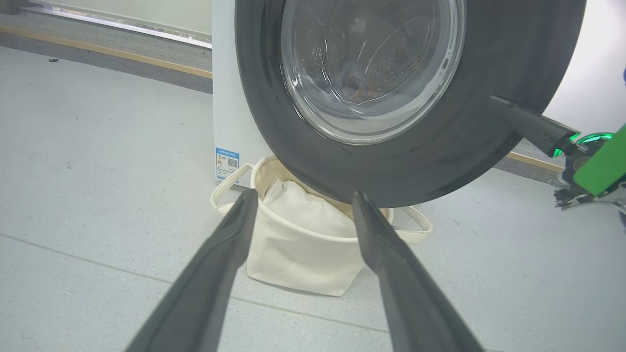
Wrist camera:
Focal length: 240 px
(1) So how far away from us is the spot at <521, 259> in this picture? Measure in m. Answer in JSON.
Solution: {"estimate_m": 0.763}
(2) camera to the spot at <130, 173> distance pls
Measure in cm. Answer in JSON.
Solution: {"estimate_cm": 71.7}
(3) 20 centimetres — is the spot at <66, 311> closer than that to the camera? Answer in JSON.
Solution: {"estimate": false}
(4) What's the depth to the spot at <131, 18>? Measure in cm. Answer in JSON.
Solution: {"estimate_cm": 128.6}
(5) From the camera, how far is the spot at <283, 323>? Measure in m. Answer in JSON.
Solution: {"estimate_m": 0.479}
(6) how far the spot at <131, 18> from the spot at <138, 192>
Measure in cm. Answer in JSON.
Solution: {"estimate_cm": 121.0}
